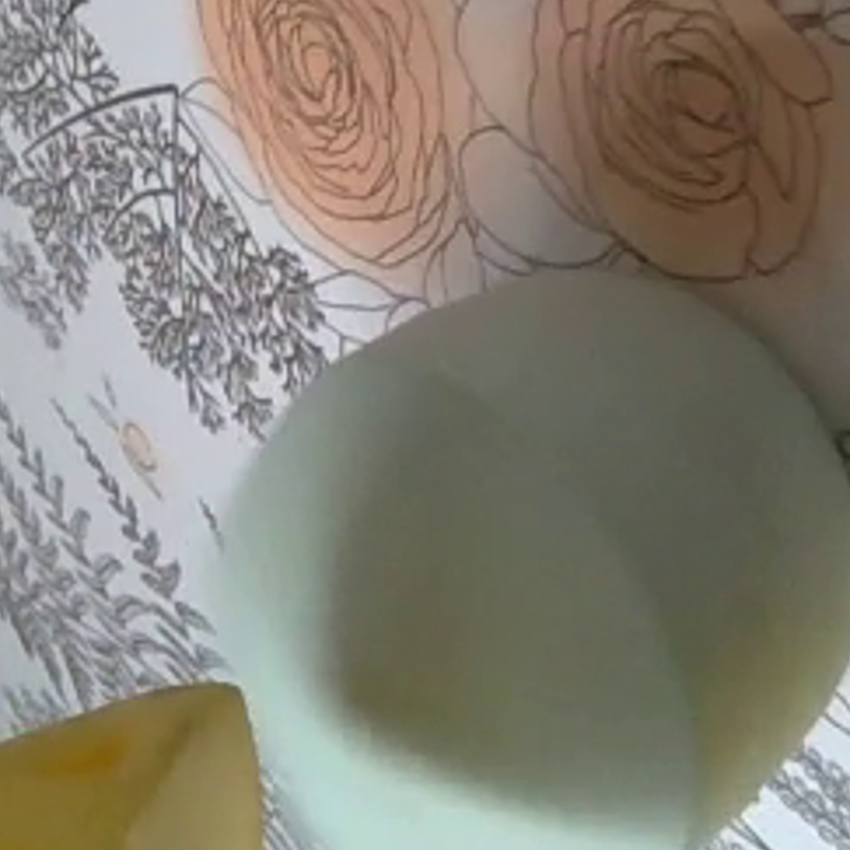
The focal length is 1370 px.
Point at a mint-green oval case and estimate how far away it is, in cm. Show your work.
Location: (543, 610)
Opposite edges: (375, 341), (708, 841)
Size in pixels = √((708 - 375)² + (841 - 341)²) = 601 px
True size ≈ 3.9 cm
Distance = focal length × true size / size in pixels = 1370 × 3.9 / 601 = 8.9 cm
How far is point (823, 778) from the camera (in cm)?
10.9
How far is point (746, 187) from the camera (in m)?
0.092
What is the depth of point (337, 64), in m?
0.121
